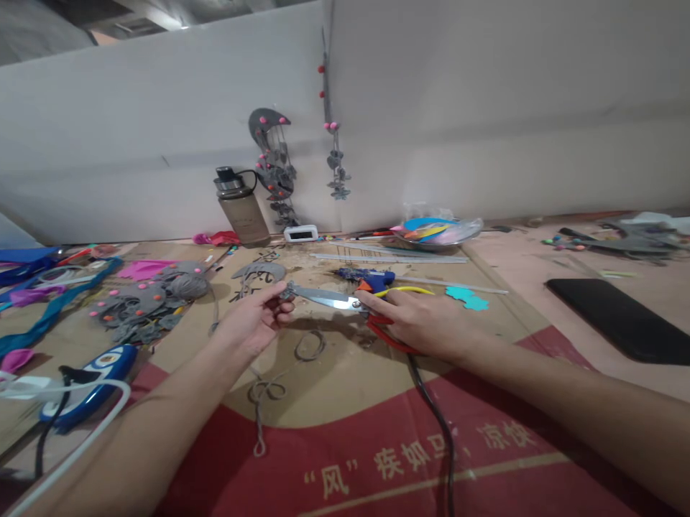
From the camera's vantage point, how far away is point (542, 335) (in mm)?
343

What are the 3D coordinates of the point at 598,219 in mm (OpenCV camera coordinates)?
(600, -126, 639)

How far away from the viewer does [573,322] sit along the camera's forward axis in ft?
1.20

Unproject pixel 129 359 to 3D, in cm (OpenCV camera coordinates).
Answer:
(-31.1, 19.6, 29.0)

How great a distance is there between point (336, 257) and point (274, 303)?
230mm

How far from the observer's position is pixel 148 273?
464 mm

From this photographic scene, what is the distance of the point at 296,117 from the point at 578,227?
2.289ft

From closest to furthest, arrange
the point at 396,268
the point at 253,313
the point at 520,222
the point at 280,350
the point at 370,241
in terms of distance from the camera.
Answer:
the point at 253,313 → the point at 280,350 → the point at 396,268 → the point at 370,241 → the point at 520,222

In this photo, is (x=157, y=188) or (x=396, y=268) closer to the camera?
(x=396, y=268)

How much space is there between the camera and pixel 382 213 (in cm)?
56.6

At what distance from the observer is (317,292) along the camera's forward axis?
0.30 metres

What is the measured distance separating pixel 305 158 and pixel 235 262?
34.4cm

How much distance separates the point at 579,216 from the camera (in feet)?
2.17

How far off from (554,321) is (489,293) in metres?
0.08

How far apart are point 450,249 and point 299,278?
33.0 cm

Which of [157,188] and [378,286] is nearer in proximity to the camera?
[378,286]

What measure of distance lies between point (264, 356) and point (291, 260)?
0.867 ft

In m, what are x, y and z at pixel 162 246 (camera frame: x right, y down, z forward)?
(-0.525, -0.047, 0.586)

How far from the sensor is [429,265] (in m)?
0.47

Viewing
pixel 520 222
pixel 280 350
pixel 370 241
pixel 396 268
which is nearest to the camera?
pixel 280 350

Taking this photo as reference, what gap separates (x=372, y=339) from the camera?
325 millimetres

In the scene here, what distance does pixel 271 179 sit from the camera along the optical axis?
45.4 centimetres
